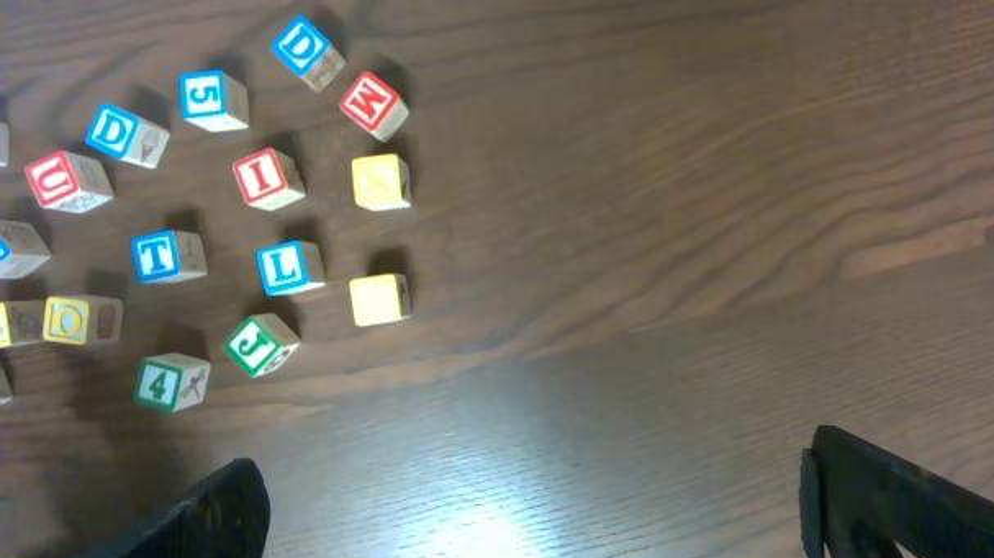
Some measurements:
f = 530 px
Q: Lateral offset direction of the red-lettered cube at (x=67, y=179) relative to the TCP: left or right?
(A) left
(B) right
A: A
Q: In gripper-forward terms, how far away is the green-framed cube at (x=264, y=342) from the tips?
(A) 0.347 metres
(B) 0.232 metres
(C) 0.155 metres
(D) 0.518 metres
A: B
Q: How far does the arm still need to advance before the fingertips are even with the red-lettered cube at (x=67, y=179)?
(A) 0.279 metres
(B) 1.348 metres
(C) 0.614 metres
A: A
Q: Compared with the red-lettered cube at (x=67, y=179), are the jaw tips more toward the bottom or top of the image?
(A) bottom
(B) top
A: A
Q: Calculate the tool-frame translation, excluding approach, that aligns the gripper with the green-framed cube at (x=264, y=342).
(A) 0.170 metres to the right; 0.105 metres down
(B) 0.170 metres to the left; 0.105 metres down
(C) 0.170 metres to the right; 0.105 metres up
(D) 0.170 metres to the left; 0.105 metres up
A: B
